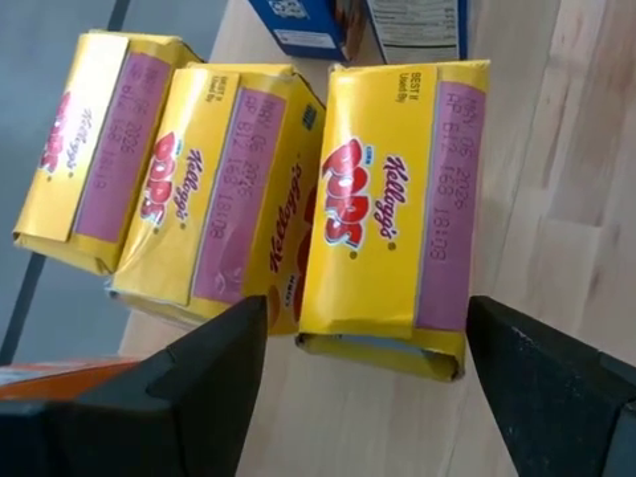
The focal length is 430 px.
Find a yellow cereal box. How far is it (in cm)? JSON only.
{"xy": [82, 194], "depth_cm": 12.0}
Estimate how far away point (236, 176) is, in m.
0.11
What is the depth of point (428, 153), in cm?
9.7
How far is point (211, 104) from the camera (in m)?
0.12
